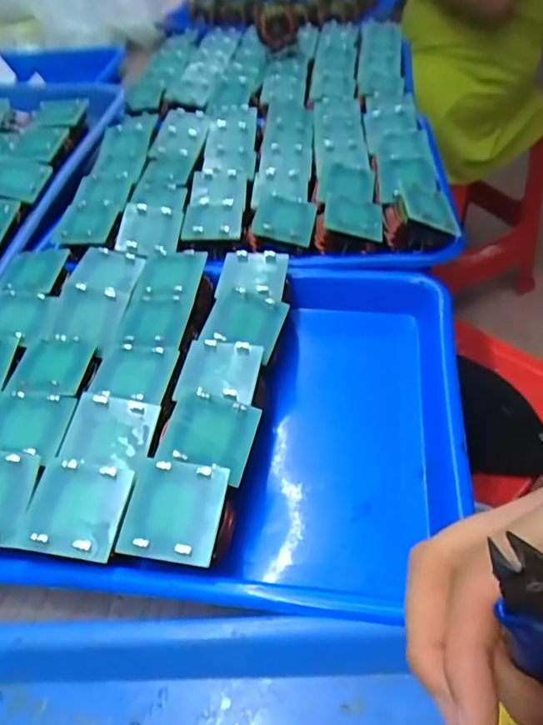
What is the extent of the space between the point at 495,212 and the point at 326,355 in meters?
1.746

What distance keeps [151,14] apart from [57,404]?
89.6 centimetres

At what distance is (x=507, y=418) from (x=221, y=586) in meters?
0.453

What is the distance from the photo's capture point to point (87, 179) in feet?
1.697

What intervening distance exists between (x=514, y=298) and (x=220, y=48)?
128.9cm

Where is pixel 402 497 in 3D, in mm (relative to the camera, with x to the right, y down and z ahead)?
(72, 73, 316)

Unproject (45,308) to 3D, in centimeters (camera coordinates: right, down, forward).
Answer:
(-15.3, -3.6, 39.1)

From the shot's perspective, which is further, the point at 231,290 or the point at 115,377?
the point at 231,290

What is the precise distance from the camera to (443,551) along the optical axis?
0.171m

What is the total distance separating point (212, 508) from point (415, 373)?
0.183 m

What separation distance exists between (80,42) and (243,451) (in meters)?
0.899

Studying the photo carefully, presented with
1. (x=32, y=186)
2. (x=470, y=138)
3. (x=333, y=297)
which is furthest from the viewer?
(x=470, y=138)

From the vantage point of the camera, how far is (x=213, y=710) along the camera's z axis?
0.832ft

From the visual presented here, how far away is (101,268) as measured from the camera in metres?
0.417

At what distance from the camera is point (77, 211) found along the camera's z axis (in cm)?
48.3

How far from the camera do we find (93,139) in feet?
1.872

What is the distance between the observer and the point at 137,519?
269 millimetres

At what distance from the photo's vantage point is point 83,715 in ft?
0.840

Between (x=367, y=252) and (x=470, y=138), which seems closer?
(x=367, y=252)

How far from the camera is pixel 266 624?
0.248 metres

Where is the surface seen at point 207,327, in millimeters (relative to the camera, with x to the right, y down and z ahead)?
(-40, -22, 359)

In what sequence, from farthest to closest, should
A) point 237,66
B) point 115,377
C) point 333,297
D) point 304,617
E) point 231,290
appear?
point 237,66
point 333,297
point 231,290
point 115,377
point 304,617

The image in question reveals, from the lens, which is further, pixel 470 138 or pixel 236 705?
pixel 470 138
